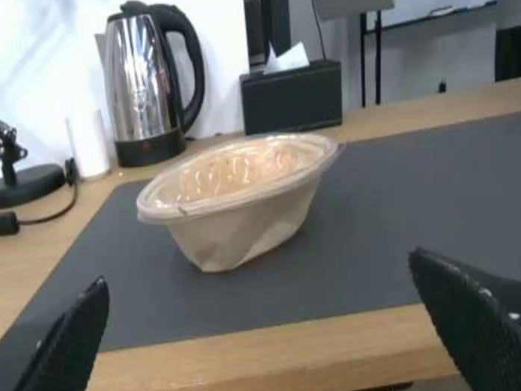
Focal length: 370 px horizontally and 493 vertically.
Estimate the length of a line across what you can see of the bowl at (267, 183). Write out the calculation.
Physical size ≈ 17.1 cm
Opposite edges: (170, 233), (337, 148)
Size in pixels = √((337 - 170)² + (233 - 148)²) = 187 px
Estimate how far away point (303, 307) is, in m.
0.291
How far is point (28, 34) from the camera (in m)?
0.822
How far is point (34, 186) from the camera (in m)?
0.687
